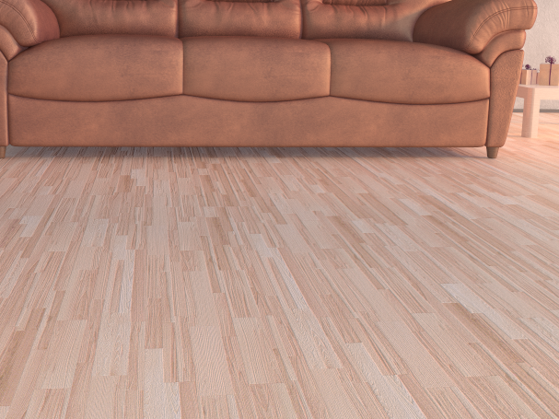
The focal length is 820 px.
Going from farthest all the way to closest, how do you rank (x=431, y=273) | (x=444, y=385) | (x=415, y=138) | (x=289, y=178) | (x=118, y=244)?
(x=415, y=138)
(x=289, y=178)
(x=118, y=244)
(x=431, y=273)
(x=444, y=385)

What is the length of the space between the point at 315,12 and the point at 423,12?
53 centimetres

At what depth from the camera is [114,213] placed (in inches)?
87.5

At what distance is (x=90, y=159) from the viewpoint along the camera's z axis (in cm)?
303

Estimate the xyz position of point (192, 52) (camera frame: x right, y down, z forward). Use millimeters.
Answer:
(-325, -581, 2999)

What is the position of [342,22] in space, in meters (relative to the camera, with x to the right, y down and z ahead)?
(0.28, -0.84, 3.63)

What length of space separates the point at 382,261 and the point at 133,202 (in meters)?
0.84

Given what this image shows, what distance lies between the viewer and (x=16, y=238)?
195 cm

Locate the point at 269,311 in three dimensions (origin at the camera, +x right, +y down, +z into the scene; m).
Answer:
(-0.02, 0.19, 1.51)

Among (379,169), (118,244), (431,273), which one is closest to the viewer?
(431,273)

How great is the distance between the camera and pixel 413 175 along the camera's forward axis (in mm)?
2893

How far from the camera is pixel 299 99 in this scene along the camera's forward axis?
3112 mm

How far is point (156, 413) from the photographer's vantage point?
3.66ft

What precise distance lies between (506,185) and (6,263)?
169 centimetres

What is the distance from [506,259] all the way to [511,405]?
30.0 inches

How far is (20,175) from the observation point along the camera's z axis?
2.70 m

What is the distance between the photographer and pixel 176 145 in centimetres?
307

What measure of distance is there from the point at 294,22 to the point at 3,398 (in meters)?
2.74

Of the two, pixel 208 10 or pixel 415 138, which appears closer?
pixel 415 138

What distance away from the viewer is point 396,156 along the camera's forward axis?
10.8 ft

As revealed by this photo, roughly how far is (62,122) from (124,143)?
0.79ft

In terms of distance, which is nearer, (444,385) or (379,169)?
(444,385)

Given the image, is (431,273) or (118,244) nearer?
(431,273)
